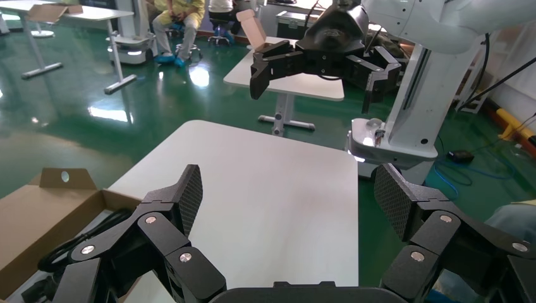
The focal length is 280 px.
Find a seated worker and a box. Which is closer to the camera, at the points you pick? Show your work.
Seated worker: at (176, 14), depth ≈ 355.3 cm
Box: at (43, 12), depth ≈ 269.9 cm
Comparison: 269.9 < 355.3
Closer to the camera: box
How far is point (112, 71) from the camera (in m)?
3.504
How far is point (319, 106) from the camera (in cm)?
319.9
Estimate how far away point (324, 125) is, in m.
2.818
